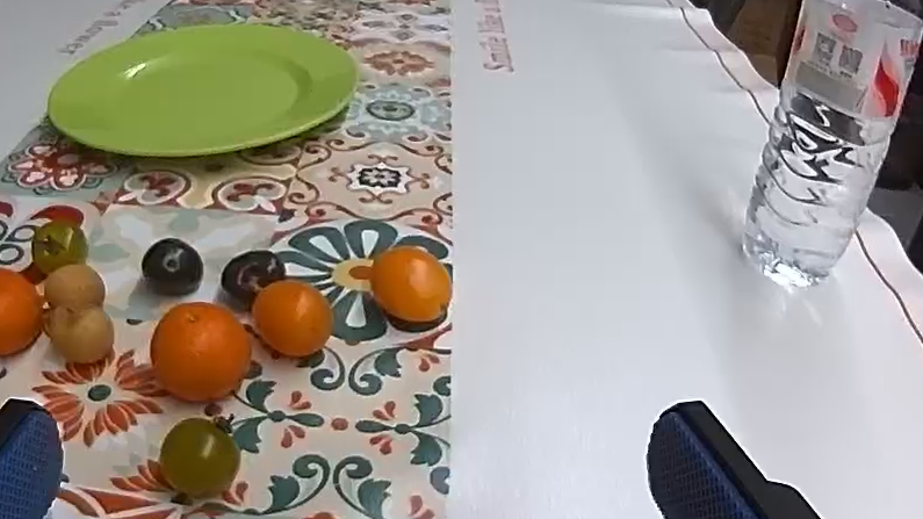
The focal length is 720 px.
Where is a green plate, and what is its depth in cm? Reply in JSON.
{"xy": [200, 91], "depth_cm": 50.7}
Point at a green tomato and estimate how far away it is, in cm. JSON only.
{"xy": [200, 458], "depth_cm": 22.4}
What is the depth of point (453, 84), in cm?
53.5
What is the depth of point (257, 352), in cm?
29.5
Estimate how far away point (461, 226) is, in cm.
37.7
